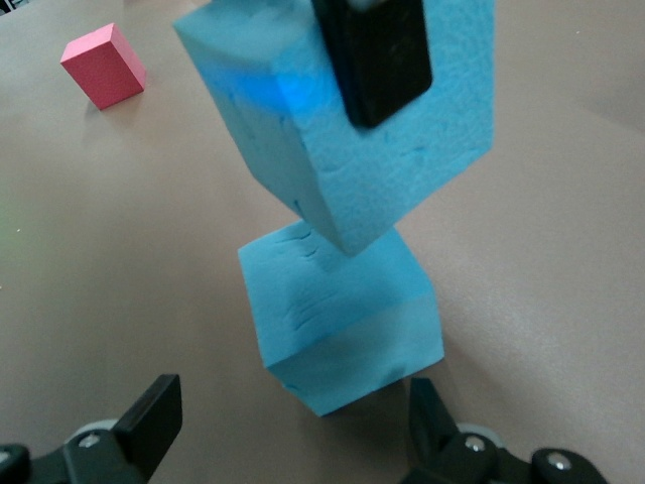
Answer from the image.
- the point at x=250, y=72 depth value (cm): 8
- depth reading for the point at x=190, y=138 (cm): 35
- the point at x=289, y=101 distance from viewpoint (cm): 8
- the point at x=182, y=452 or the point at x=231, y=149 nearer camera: point at x=182, y=452
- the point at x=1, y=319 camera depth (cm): 27
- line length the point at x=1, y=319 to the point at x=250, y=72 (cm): 30
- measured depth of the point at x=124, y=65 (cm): 43
